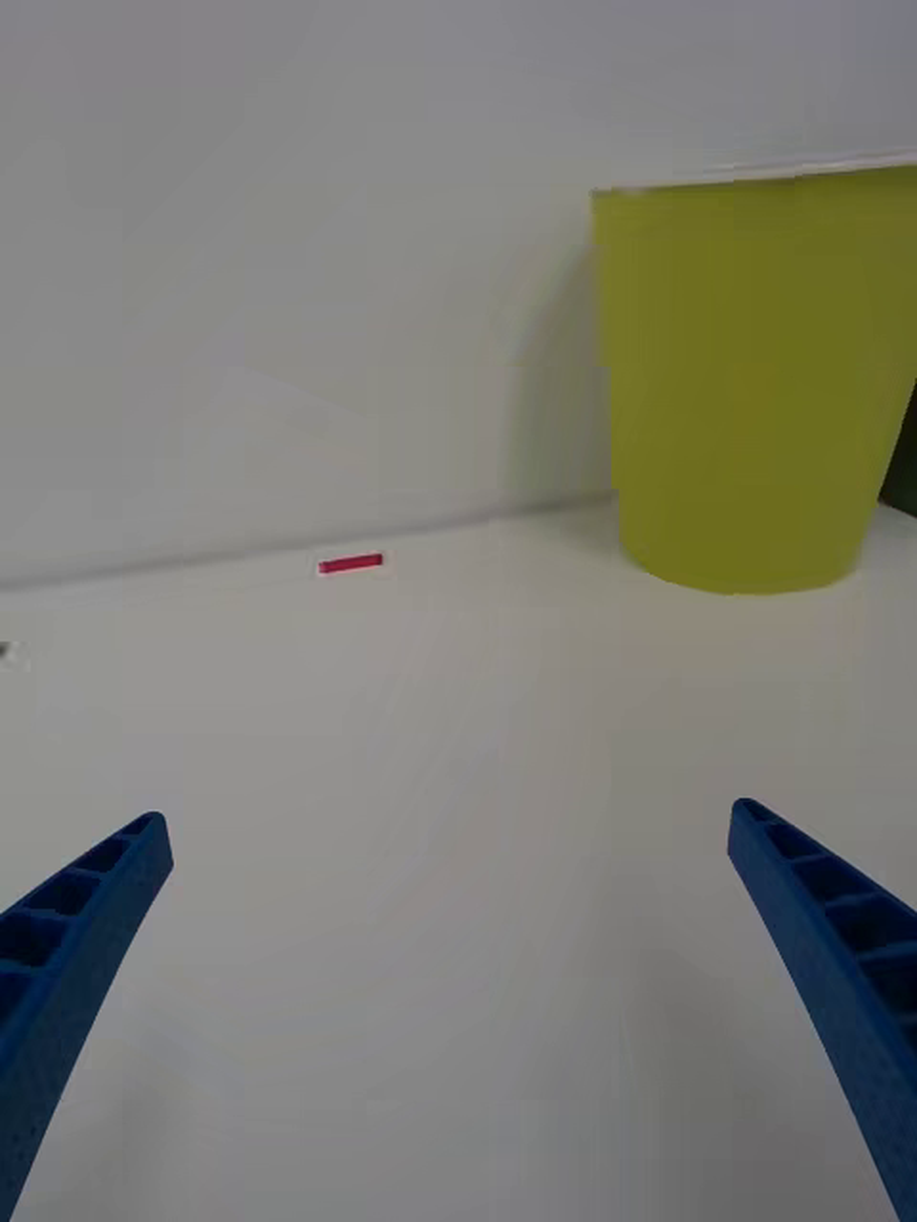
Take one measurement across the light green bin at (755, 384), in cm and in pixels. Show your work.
True span ~ 22.8 cm
Edges: (753, 179), (777, 593)
Span in pixels = sqrt((777 - 753)**2 + (593 - 179)**2) = 415 px
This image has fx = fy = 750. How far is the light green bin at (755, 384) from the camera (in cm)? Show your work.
Depth = focal length * true span / span in pixels = 750 * 22.8 / 415 = 41.2 cm
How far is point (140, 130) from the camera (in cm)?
42.6
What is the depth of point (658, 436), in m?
0.441
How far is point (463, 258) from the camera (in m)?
0.492
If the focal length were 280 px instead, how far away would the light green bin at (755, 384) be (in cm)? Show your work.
Depth = focal length * true span / span in pixels = 280 * 22.8 / 415 = 15.4 cm
